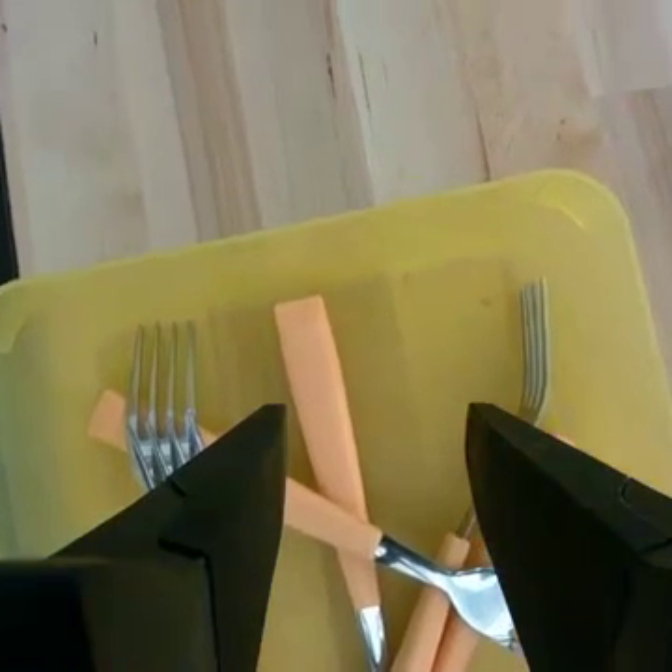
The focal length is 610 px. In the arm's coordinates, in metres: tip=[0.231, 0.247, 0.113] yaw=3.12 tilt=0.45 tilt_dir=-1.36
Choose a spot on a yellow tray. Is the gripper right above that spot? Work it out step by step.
Yellow tray: at (417, 264)
Spot straight below the gripper: (396, 407)
Gap right in the picture: about 0.008 m
Gap up in the picture: about 0.053 m
Picture right, in the arm's axes = (cos(yaw), sin(yaw)) = (cos(3.12), sin(3.12)) = (-1.000, 0.022)
Picture up, in the arm's axes = (-sin(yaw), cos(yaw)) = (-0.022, -1.000)
Move = gap right * picture right + gap up * picture up = 0.008 * (-1.000, 0.022) + 0.053 * (-0.022, -1.000) = (-0.009, -0.053) m
Target = tip + move = (0.231, 0.247) + (-0.009, -0.053) = (0.222, 0.194) m
Length of the move = sqrt((-0.009)^2 + (-0.053)^2) = 0.054 m
Lined up (within 0.02 m)? 0.054 >= 0.02, so no
